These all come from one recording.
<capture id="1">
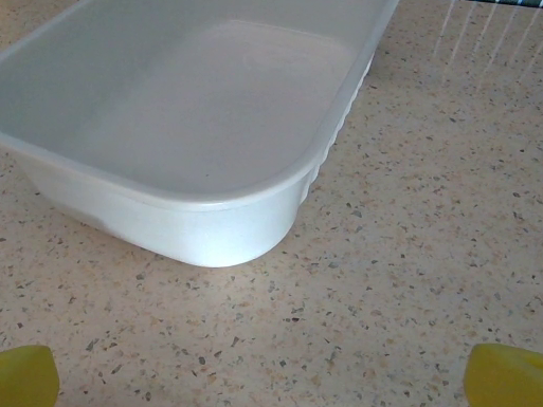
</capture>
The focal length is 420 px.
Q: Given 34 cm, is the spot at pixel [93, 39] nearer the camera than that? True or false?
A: True
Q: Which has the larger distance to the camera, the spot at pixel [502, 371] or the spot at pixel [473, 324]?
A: spot at pixel [473, 324]
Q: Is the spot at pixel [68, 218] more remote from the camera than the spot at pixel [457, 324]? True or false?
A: True
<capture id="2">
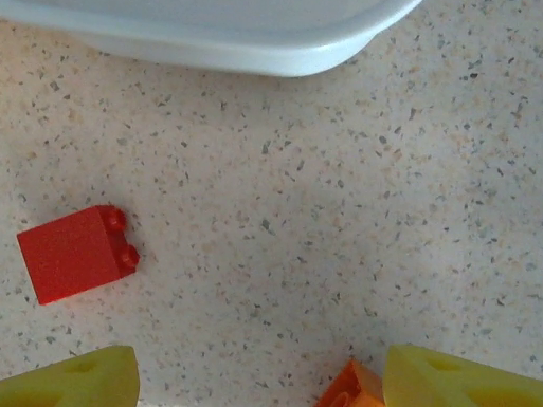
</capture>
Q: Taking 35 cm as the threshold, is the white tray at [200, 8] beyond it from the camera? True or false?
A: False
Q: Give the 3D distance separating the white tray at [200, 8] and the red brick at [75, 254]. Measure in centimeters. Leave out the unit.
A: 11.4
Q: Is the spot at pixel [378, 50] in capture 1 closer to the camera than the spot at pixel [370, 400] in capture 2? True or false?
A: False
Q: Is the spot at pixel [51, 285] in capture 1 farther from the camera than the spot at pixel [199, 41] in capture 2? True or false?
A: True
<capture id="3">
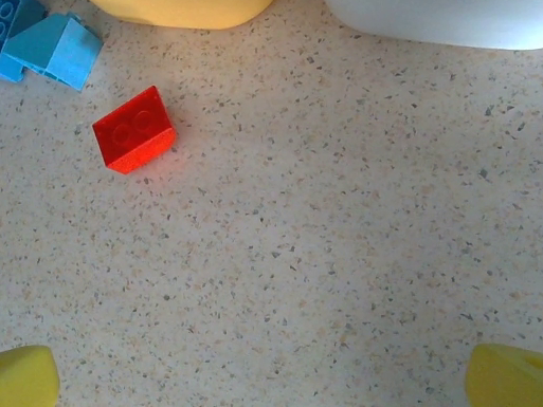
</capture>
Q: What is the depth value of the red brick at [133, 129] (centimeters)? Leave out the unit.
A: 24.4
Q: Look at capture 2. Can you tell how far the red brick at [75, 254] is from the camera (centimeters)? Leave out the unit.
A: 16.4
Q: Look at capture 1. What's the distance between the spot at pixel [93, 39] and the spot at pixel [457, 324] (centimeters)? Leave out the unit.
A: 24.6
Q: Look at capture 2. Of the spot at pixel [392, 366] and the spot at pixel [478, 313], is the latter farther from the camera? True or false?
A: True
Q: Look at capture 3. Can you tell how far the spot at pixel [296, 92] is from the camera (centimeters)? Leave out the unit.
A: 24.0
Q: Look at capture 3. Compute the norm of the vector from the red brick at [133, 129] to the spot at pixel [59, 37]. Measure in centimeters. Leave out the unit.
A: 8.7
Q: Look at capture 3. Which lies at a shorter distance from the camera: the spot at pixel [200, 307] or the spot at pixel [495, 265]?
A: spot at pixel [495, 265]
